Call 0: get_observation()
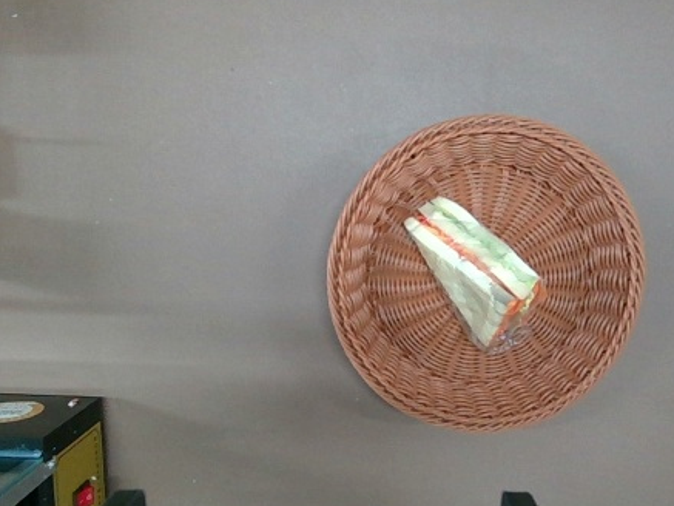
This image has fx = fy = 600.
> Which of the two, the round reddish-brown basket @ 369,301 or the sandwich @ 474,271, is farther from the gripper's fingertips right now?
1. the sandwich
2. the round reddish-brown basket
2. the round reddish-brown basket
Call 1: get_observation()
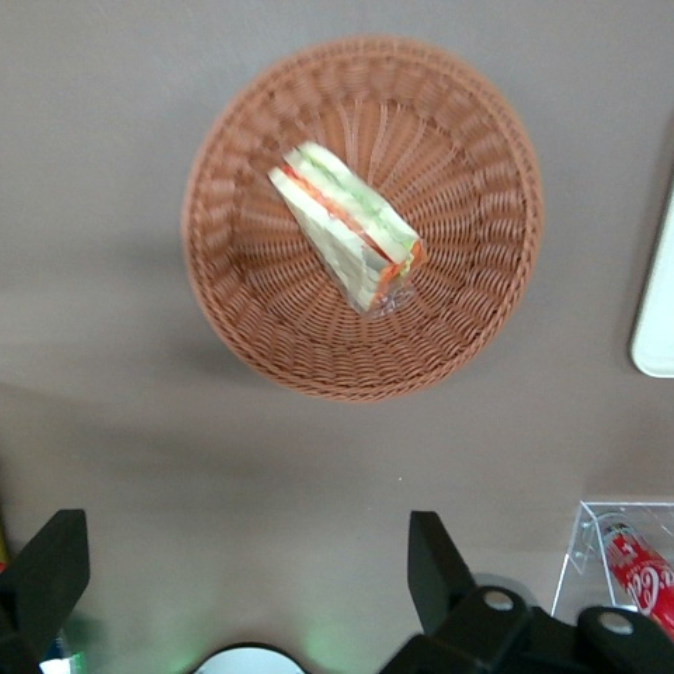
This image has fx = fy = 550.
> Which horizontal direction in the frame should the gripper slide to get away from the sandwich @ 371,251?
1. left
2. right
1. left
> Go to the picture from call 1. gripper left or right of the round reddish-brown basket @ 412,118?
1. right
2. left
2. left
